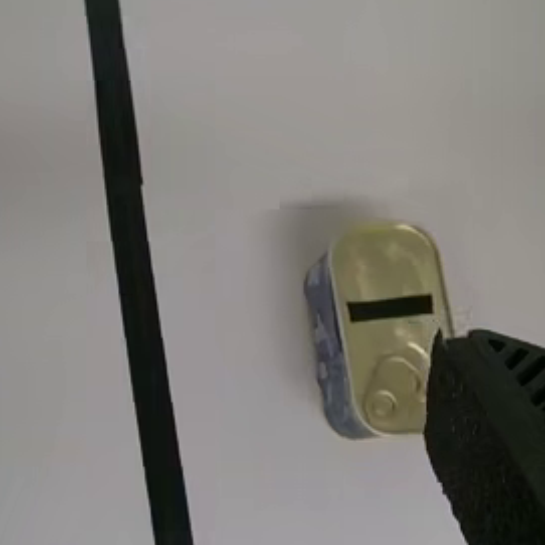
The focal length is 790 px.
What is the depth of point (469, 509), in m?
0.100
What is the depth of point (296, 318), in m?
0.408
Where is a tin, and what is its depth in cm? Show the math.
Pixel: (387, 328)
Edges: (364, 222), (397, 434)
Size in the image = √((397 - 364)² + (434 - 222)²) = 215 px
Actual size ≈ 10.0 cm
Distance from the camera = focal length · actual size / size in the image = 790 · 10.0 / 215 = 36.7 cm
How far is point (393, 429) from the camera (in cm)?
35.4
